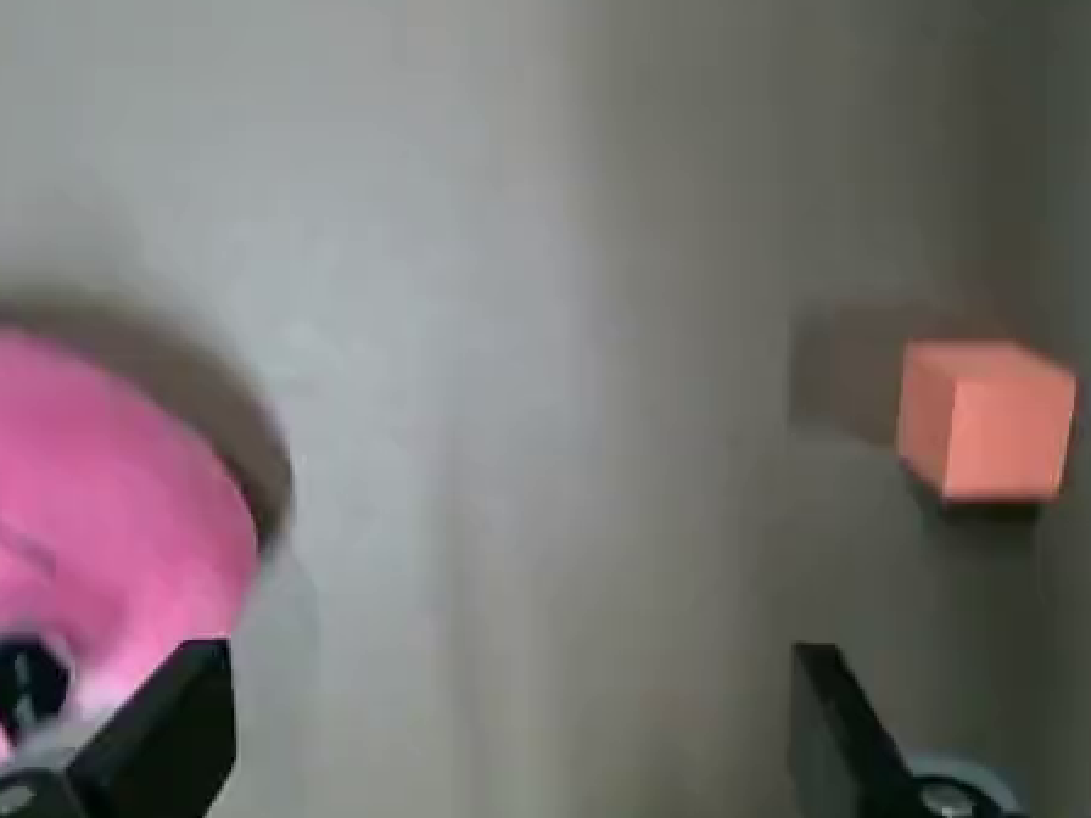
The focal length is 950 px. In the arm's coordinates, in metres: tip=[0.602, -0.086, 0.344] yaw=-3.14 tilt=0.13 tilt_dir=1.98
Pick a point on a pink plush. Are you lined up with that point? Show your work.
Pink plush: pixel (15, 534)
Going straight down, the gripper lands at: (526, 285)
Error right in the picture ~ -0.206 m
Error up in the picture ~ -0.075 m
Picture right, in the arm's axes = (cos(yaw), sin(yaw)) = (cos(-3.14), sin(-3.14)) = (-1.000, -0.002)
Picture up, in the arm's axes = (-sin(yaw), cos(yaw)) = (0.002, -1.000)
Move = error right * picture right + error up * picture up = -0.206 * (-1.000, -0.002) + (-0.075) * (0.002, -1.000) = (0.206, 0.075) m
New position = tip + move = (0.602, -0.086) + (0.206, 0.075) = (0.808, -0.011) m
Distance to move = sqrt(0.206**2 + 0.075**2) = 0.219 m
Lined up (within 0.02 m)? 0.219 >= 0.02, so no
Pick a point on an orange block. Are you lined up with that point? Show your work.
Orange block: pixel (985, 419)
Going straight down, the gripper lands at: (526, 285)
Error right in the picture ~ 0.221 m
Error up in the picture ~ -0.058 m
Picture right, in the arm's axes = (cos(yaw), sin(yaw)) = (cos(-3.14), sin(-3.14)) = (-1.000, -0.002)
Picture up, in the arm's axes = (-sin(yaw), cos(yaw)) = (0.002, -1.000)
Move = error right * picture right + error up * picture up = 0.221 * (-1.000, -0.002) + (-0.058) * (0.002, -1.000) = (-0.221, 0.058) m
New position = tip + move = (0.602, -0.086) + (-0.221, 0.058) = (0.381, -0.028) m
Distance to move = sqrt((-0.221)**2 + 0.058**2) = 0.228 m
Lined up (within 0.02 m)? 0.228 >= 0.02, so no
